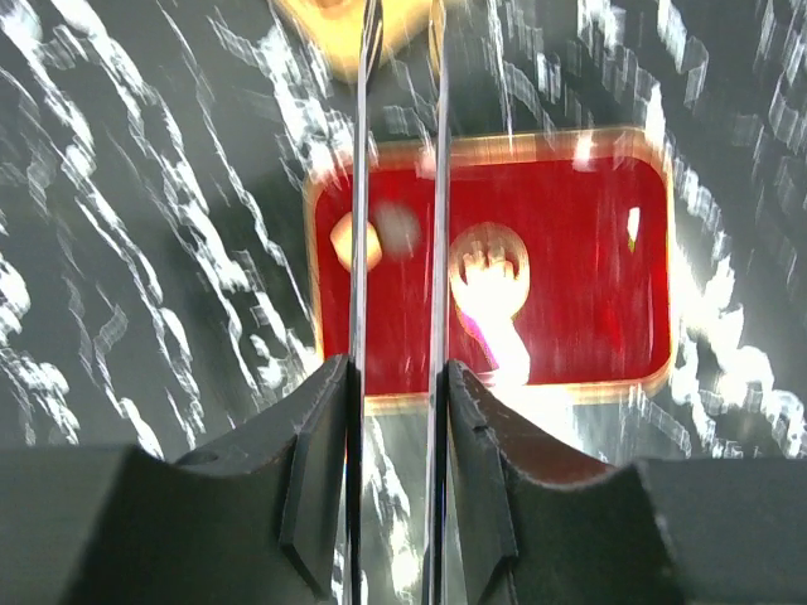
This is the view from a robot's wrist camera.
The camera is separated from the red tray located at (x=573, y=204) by thirty-three centimetres.
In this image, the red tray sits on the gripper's right.
